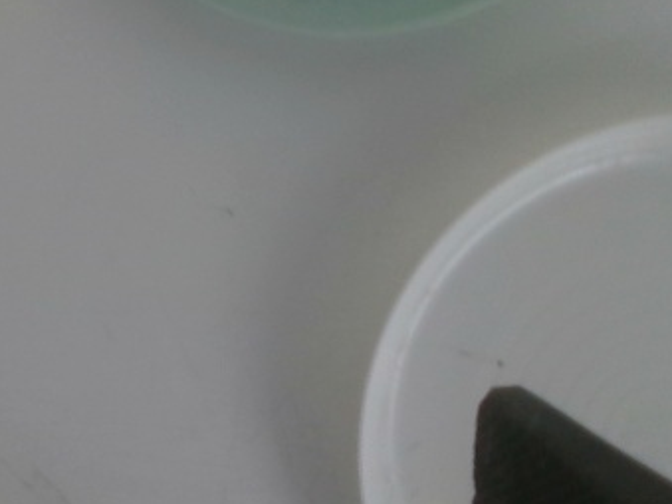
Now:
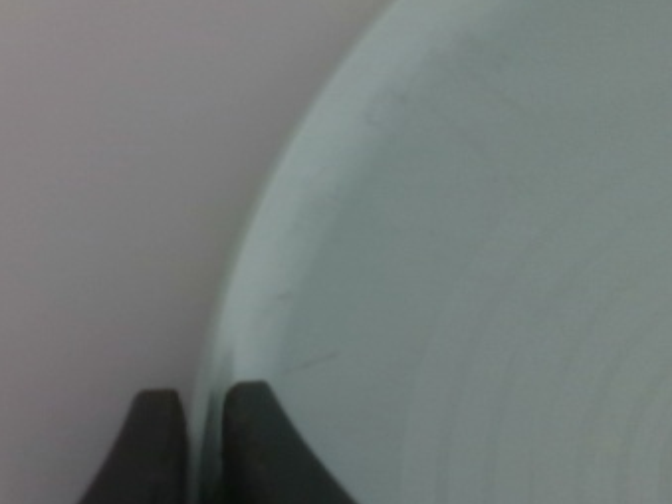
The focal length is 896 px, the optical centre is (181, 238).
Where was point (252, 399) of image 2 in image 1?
on the gripper
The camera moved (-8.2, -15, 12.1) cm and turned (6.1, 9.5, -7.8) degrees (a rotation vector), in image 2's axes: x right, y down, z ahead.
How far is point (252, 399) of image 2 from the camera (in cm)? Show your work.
Match in image 1: it moves with the camera, so can't triangulate
Estimated depth ≈ 11.5 cm
